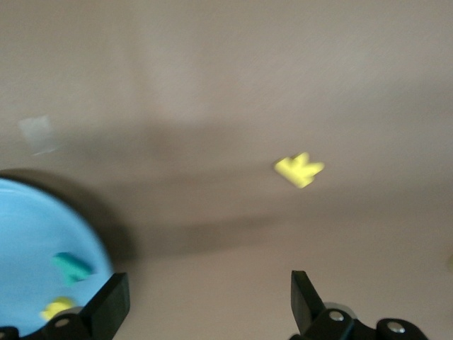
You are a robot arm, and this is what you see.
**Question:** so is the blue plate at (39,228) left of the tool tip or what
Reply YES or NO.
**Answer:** YES.

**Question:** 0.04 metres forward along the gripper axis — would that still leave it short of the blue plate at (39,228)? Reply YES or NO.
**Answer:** YES.

